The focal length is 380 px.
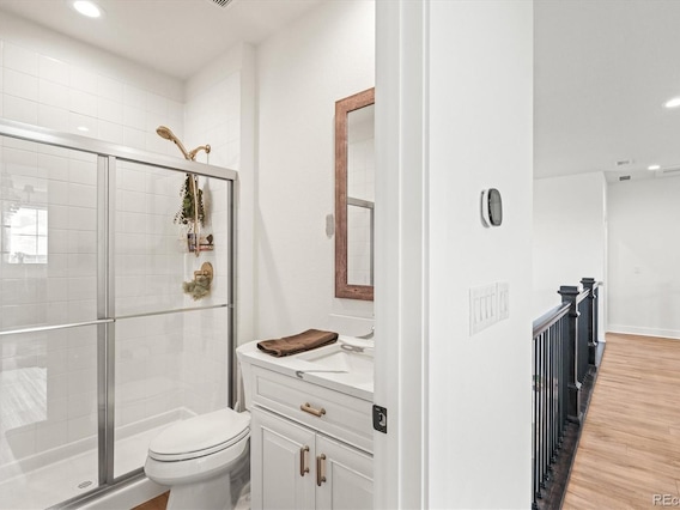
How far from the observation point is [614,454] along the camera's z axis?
2.36 meters

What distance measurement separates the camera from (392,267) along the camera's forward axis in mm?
734

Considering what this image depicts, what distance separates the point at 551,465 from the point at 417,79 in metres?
2.37

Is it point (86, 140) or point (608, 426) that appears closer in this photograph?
point (86, 140)

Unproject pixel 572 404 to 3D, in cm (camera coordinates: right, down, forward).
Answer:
(173, 110, 275)

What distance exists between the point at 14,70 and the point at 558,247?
640 centimetres

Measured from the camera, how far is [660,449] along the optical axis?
2.40m

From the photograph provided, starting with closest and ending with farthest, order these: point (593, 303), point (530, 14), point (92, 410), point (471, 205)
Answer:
point (471, 205) → point (530, 14) → point (92, 410) → point (593, 303)

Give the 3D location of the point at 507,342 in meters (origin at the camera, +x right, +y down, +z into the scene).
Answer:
(0.50, 0.27, 1.12)

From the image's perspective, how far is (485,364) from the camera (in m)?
0.98

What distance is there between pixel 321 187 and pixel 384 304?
143 centimetres

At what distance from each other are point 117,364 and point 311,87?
2.03 m

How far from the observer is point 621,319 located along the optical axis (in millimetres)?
6097

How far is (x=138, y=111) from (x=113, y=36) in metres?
0.50

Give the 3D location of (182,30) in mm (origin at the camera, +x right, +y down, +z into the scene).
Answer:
(-974, -1391, 2348)

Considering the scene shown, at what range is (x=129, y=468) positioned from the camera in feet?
6.90

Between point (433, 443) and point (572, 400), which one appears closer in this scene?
point (433, 443)

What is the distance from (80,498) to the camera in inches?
72.8

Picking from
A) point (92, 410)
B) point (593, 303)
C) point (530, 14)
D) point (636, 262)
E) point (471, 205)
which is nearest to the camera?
point (471, 205)

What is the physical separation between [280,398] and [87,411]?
1.50 m

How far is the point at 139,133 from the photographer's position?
2.80m

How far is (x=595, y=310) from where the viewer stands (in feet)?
15.6

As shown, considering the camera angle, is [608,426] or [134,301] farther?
[608,426]
